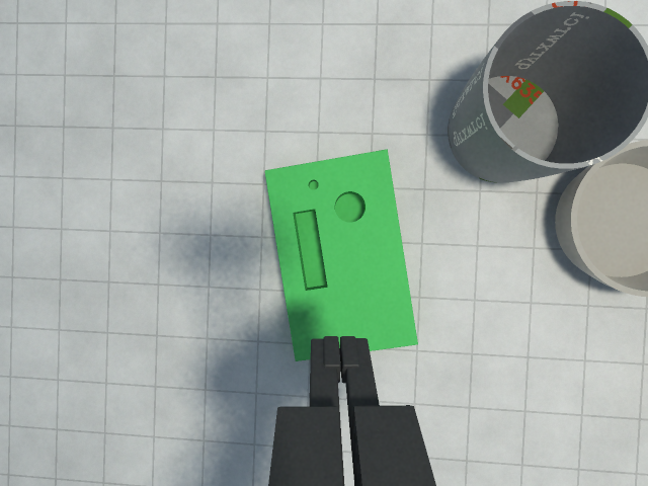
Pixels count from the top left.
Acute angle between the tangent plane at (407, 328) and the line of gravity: 90 deg
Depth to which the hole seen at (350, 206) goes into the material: 0.014 m
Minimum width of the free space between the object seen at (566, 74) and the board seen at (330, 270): 0.054 m
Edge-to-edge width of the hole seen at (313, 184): 0.008 m
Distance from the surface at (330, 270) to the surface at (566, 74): 0.237 m
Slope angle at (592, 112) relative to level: 86 deg
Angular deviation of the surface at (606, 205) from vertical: 90 deg
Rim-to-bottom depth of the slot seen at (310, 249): 0.015 m
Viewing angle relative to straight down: 3 deg
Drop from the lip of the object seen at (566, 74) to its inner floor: 0.074 m
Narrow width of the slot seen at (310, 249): 0.019 m
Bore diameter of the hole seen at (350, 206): 0.026 m
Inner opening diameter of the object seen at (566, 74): 0.096 m
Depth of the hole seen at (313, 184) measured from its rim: 0.007 m
